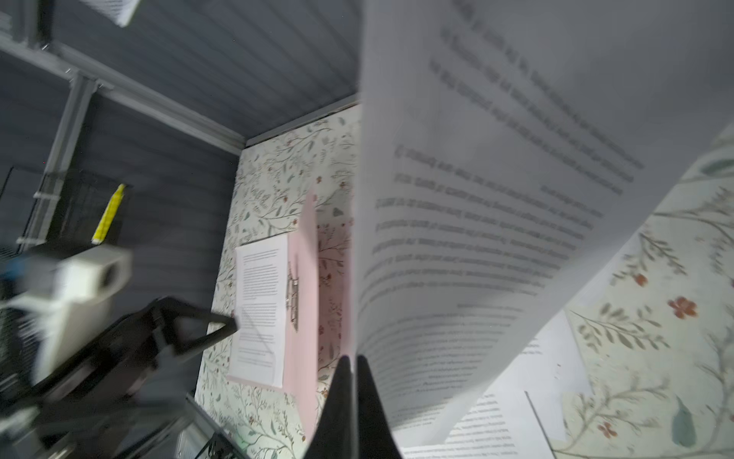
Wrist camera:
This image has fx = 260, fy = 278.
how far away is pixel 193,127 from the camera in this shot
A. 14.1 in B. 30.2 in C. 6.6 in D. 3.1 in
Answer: B. 30.2 in
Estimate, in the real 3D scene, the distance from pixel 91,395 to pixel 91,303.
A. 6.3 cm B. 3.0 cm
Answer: A. 6.3 cm
